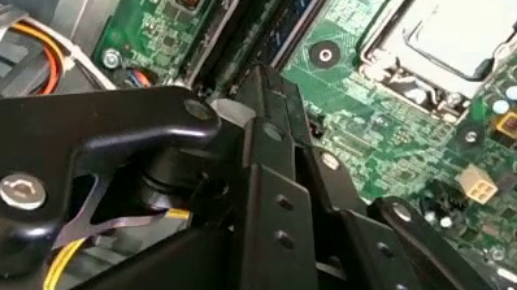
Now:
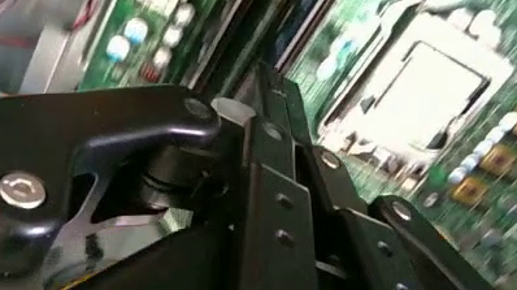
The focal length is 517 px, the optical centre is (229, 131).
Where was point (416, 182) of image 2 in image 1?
[457, 117]
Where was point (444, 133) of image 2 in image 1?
[491, 60]
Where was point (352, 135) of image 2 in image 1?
[392, 68]
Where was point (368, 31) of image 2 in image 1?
out of view
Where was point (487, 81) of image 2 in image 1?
out of view
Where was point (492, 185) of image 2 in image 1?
out of view
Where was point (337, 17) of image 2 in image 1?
out of view
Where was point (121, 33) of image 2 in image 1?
out of view
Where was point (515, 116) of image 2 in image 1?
out of view
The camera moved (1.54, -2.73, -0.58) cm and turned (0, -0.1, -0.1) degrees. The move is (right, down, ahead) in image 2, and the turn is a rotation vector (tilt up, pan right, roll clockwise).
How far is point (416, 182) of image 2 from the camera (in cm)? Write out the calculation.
In image 1: (457, 117)
Lens distortion: small
With the camera's turn undone = (457, 117) rotated by (0, 0.1, 0.1) degrees = (458, 117)
Parallax in y = 117 - 182 = -65 px
Pixels from centre = 117 - 131 = -14 px
Depth = (focal length * move down - pixels from centre * move ahead) / parallax = (517 * (-2.73) - (-14) * (-0.58)) / (-65) = (-1411.41 - 8.12) / (-65) = -1419.53 / (-65) = 21.8 cm
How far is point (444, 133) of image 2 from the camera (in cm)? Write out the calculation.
In image 1: (491, 60)
Lens distortion: small
With the camera's turn undone = (491, 60) rotated by (0, 0.1, 0.1) degrees = (492, 60)
Parallax in y = 60 - 133 = -73 px
Pixels from centre = 60 - 131 = -71 px
Depth = (focal length * move down - pixels from centre * move ahead) / parallax = (517 * (-2.73) - (-71) * (-0.58)) / (-73) = (-1411.41 - 41.18) / (-73) = -1452.59 / (-73) = 19.9 cm
